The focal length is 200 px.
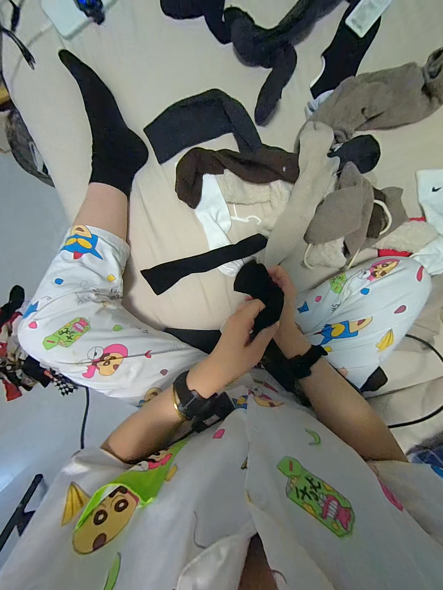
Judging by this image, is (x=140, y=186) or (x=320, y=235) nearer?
(x=320, y=235)

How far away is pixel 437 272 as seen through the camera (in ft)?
1.540

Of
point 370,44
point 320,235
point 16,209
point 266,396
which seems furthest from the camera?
point 16,209

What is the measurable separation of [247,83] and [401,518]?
2.366 ft

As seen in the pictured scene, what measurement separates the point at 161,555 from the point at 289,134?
67.5 centimetres

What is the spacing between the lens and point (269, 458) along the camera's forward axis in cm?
21.4

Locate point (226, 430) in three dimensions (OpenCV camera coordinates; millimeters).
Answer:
(6, 166, 244)

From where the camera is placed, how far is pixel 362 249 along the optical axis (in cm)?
44.9

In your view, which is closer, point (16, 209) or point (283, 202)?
point (283, 202)

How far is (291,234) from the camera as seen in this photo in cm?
41.2

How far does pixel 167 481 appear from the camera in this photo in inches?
7.97

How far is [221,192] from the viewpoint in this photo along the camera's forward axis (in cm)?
46.5

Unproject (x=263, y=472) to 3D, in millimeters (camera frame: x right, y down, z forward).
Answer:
(42, 177, 198)

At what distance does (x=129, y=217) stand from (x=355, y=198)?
477mm

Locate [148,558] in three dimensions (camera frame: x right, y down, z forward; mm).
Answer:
(-57, 206, 156)

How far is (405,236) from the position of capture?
17.05 inches

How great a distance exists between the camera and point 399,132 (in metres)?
0.458

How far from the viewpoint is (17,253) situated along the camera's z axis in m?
1.279

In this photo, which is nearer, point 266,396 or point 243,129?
point 266,396

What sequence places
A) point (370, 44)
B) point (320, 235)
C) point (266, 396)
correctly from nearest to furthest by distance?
1. point (266, 396)
2. point (320, 235)
3. point (370, 44)

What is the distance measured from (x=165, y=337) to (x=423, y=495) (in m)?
0.451

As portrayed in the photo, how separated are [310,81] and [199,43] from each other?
10.08 inches

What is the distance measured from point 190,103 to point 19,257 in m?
1.520
